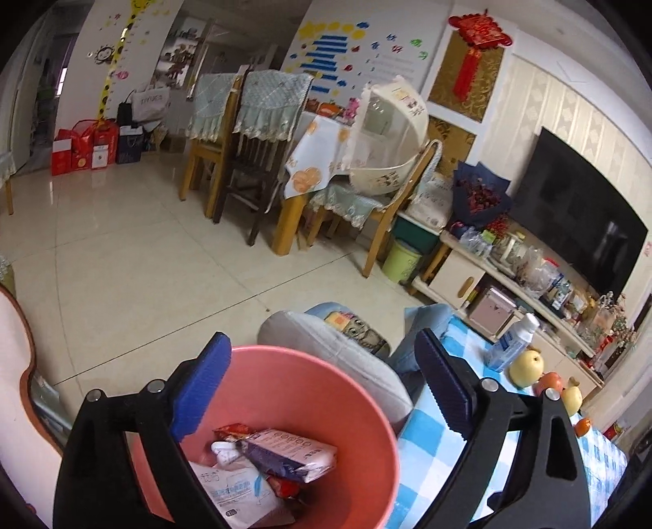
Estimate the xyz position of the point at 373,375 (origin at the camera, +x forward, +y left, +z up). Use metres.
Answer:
(0.298, -0.066, -0.143)

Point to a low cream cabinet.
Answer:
(468, 280)

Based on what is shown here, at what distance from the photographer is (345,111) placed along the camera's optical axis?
1.22 m

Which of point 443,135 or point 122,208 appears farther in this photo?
point 443,135

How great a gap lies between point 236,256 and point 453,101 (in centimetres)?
173.2

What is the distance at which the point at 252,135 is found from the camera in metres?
1.05

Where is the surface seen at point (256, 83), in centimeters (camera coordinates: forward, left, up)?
(95.9, 32.5, 89.8)

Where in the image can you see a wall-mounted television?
[578, 215]

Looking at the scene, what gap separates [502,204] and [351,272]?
1.06 m

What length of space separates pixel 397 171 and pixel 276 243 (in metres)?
0.75

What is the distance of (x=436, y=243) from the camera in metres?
1.41

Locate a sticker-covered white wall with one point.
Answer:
(359,44)

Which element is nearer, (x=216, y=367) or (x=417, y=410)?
(x=216, y=367)

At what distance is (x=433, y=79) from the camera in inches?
50.61

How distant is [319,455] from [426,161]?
1299 millimetres

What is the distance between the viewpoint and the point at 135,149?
73.67 inches

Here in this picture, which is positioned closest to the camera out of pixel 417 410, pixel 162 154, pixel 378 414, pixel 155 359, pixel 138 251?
pixel 378 414

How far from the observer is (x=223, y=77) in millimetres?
1020

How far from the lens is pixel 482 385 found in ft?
0.21

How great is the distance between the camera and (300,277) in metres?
1.29
